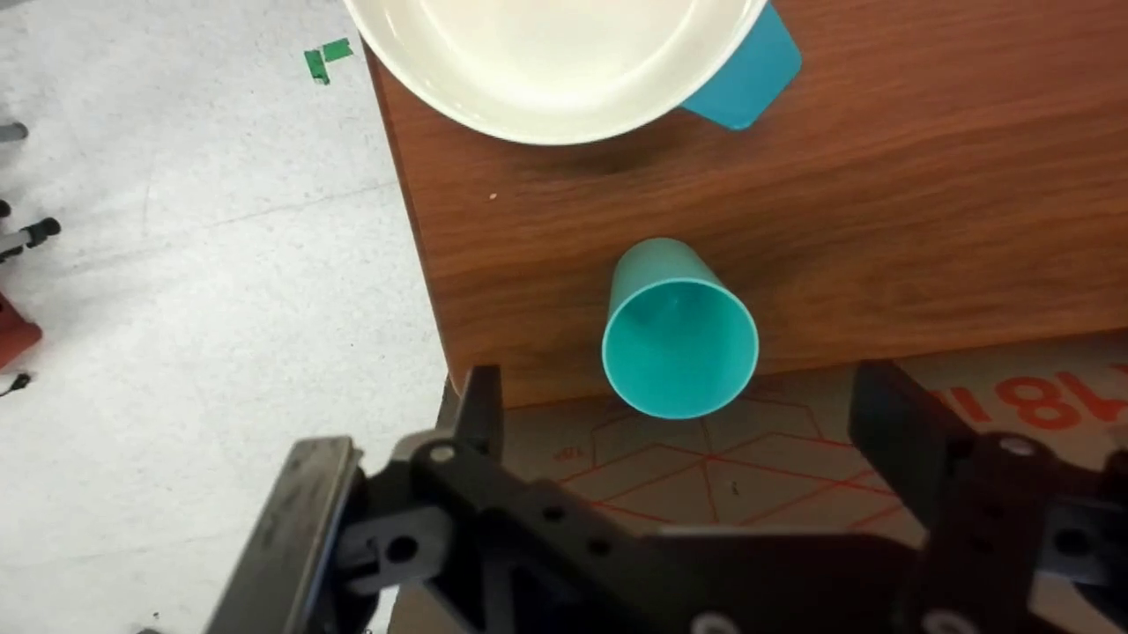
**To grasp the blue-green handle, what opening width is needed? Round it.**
about 2 cm

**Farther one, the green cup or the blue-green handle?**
the green cup

